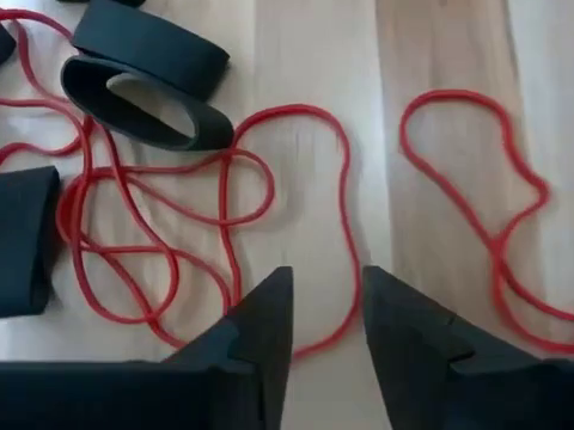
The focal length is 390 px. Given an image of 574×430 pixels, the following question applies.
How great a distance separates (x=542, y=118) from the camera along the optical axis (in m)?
0.119

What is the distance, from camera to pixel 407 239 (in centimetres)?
12.0

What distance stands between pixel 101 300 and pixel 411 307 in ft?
0.346

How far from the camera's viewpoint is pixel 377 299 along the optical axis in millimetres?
91

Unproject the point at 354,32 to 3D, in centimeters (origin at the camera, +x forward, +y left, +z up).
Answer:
(13.5, -2.4, 6.4)

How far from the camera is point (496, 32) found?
0.414 ft

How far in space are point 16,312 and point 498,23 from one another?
7.21 inches

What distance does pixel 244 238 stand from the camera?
0.423ft

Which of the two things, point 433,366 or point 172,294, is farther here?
point 172,294

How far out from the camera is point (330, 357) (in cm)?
11.8

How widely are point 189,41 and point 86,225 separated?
0.073 metres

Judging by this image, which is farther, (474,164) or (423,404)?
(474,164)

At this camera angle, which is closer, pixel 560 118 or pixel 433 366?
pixel 433 366

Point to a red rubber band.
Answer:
(344, 215)

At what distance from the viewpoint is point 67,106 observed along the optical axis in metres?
0.148

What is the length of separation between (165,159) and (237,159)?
0.086ft

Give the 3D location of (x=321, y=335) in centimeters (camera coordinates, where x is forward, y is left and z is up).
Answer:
(12.0, -1.1, -3.7)

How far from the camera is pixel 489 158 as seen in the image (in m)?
0.120
